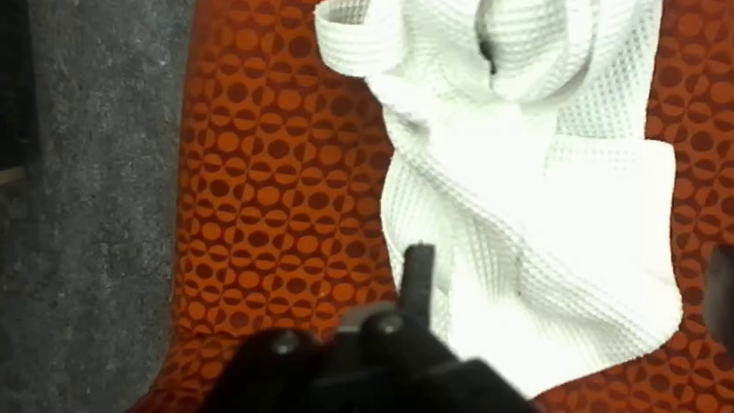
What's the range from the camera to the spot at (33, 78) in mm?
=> 1058 millimeters
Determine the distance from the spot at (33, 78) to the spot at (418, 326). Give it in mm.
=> 1091 millimeters
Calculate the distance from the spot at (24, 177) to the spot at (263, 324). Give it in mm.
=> 836 millimeters
